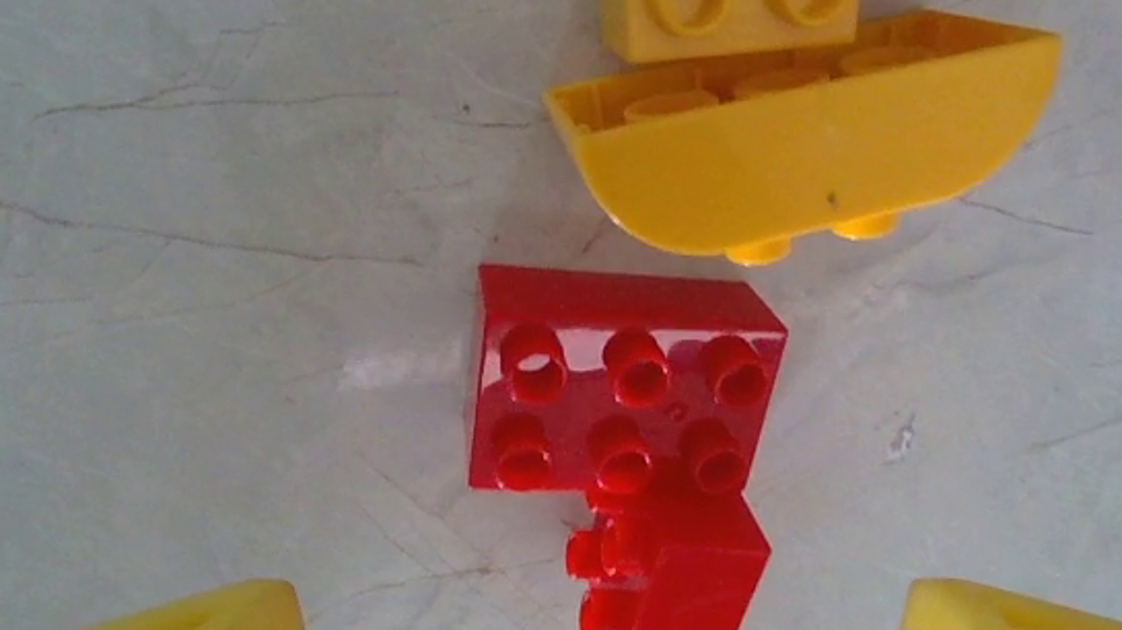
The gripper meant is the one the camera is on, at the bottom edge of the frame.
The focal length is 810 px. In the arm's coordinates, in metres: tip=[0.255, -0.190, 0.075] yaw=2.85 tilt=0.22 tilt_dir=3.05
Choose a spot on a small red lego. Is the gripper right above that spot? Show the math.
Small red lego: at (614, 379)
Going straight down, the gripper lands at: (550, 449)
Error right in the image ≈ 0.010 m
Error up in the image ≈ 0.012 m
Image right, in the arm's axes = (cos(yaw), sin(yaw)) = (cos(2.85), sin(2.85)) = (-0.958, 0.287)
Image up, in the arm's axes = (-sin(yaw), cos(yaw)) = (-0.287, -0.958)
Move = error right × image right + error up × image up = 0.010 × (-0.958, 0.287) + 0.012 × (-0.287, -0.958) = (-0.013, -0.009) m
Goal = tip + move = (0.255, -0.190) + (-0.013, -0.009) = (0.242, -0.199) m
Distance to move = √((-0.013)² + (-0.009)²) = 0.016 m
Lined up (within 0.02 m)? 0.016 < 0.02, so yes
